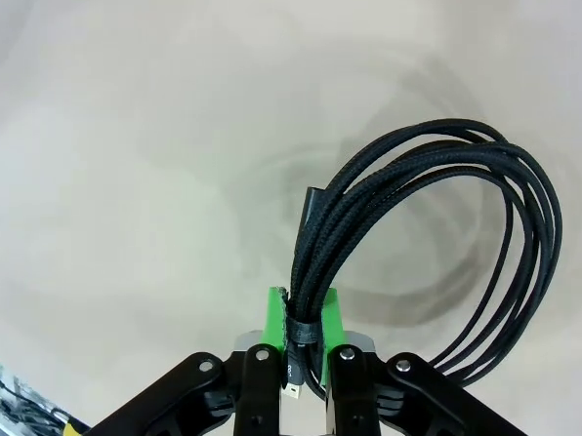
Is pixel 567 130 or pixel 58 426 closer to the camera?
pixel 567 130

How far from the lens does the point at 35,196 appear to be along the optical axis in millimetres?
200

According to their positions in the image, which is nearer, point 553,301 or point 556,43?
point 556,43

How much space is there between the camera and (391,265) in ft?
0.643

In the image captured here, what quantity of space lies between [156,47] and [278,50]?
68 millimetres

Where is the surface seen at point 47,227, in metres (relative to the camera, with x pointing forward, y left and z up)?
(0.206, 0.171, -0.006)

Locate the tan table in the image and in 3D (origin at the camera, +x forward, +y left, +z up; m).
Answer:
(125, 128), at (0.183, 0.095, 0.052)

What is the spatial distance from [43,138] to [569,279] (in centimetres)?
37.2

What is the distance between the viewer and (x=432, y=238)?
18.9cm

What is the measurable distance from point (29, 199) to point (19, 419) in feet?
2.132

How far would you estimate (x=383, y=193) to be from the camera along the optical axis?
13.0cm

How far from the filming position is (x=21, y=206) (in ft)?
0.666

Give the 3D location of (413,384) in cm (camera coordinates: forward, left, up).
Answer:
(9.1, -3.6, -4.9)

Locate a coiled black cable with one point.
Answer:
(436, 246)

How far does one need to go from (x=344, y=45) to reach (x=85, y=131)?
0.516ft

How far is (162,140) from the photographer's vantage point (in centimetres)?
18.4

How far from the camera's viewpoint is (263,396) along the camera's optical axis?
84 mm

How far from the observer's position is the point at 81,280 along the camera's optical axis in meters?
0.216

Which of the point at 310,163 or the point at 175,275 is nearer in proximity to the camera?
the point at 310,163
